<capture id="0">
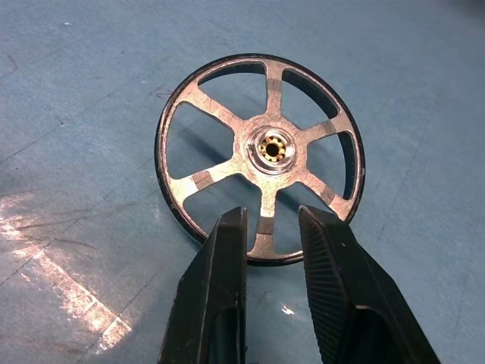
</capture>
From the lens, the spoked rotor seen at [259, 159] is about 11 cm away.
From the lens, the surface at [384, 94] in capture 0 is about 24 cm away.
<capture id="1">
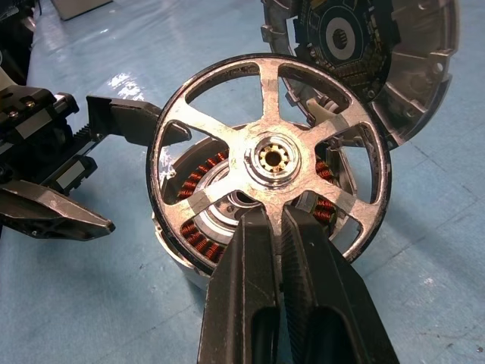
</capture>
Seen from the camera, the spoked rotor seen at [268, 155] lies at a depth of 10 cm.
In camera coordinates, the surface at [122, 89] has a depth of 32 cm.
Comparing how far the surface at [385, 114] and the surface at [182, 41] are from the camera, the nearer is the surface at [385, 114].
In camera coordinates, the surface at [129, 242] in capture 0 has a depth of 13 cm.
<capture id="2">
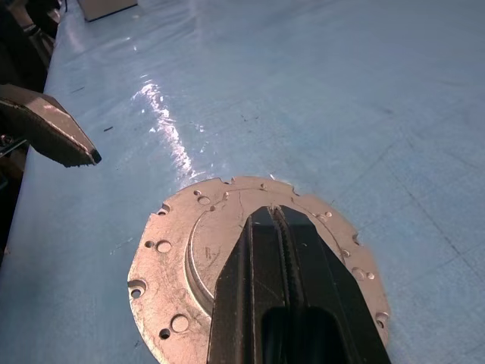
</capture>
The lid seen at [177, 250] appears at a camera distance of 11 cm.
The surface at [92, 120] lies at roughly 32 cm from the camera.
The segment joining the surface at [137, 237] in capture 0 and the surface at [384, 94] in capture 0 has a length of 22 cm.
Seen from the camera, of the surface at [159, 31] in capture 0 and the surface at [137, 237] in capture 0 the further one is the surface at [159, 31] in capture 0.
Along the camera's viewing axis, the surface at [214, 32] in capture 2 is 42 cm out.
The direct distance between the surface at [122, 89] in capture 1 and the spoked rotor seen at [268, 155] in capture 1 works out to 27 cm.
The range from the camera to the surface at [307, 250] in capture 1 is 7 cm.
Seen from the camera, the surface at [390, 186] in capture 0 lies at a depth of 19 cm.
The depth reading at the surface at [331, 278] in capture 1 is 7 cm.
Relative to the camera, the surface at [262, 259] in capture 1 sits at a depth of 7 cm.
